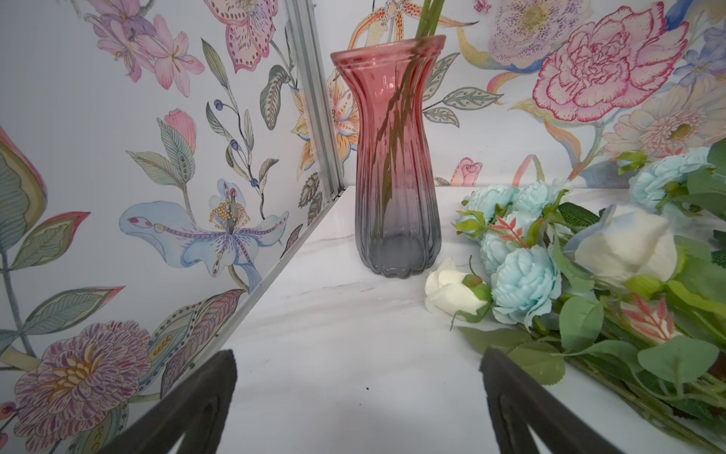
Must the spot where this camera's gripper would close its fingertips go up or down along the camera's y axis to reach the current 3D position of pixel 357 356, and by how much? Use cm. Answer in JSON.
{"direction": "down", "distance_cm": 6.0}

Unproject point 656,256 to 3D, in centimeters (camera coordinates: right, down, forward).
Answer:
(18.8, 2.1, 16.1)

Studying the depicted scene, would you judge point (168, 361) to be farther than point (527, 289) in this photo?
Yes

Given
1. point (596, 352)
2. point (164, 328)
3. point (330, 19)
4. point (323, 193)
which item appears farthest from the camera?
point (323, 193)

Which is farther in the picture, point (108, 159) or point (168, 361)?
point (168, 361)

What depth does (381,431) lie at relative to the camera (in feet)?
0.577

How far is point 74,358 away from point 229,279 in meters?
0.153

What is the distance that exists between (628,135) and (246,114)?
56.2cm

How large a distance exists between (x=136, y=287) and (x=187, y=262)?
0.052 meters

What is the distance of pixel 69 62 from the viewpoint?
0.203m

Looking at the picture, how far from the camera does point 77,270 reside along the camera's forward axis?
21.2 cm

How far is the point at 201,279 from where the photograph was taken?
0.314 meters

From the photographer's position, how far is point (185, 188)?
291mm

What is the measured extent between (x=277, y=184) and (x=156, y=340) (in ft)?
0.819

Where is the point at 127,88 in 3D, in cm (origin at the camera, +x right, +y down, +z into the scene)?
(-21.6, -11.6, 23.7)

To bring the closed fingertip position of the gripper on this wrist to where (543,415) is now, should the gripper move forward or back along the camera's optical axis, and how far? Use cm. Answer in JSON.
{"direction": "back", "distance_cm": 3.0}

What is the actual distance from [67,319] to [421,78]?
0.344m

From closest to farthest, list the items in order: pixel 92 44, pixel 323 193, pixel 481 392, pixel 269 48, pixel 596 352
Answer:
1. pixel 596 352
2. pixel 481 392
3. pixel 92 44
4. pixel 269 48
5. pixel 323 193

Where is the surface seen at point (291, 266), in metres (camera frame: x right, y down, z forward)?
(-0.090, 0.055, 0.339)

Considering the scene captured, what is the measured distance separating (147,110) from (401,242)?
28.5cm

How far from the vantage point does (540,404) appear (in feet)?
0.221

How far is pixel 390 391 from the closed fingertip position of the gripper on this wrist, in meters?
0.126

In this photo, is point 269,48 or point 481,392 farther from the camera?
point 269,48

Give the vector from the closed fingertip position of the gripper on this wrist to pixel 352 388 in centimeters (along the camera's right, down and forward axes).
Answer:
(-0.6, 7.3, 10.6)

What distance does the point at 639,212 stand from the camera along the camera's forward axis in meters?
0.174

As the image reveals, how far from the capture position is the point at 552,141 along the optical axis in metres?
0.415

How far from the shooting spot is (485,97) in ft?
1.371
